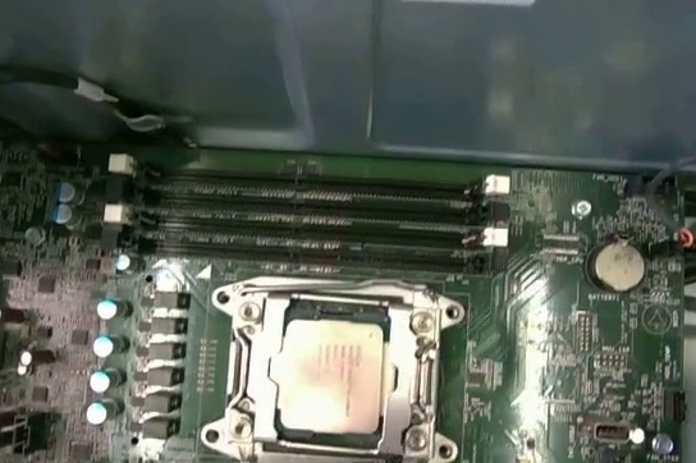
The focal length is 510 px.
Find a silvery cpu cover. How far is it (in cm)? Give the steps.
Pixel: (422, 358)
Endpoints: (229, 369), (437, 378)
Size in pixels = √((437 - 229)² + (378 - 369)²) = 208 px
True size ≈ 8.2 cm
Distance = focal length × true size / size in pixels = 510 × 8.2 / 208 = 20.1 cm
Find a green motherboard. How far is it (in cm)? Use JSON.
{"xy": [555, 358], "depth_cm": 20.7}
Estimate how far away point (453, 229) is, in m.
0.208
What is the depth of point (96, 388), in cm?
19.8
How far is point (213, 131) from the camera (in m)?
0.207
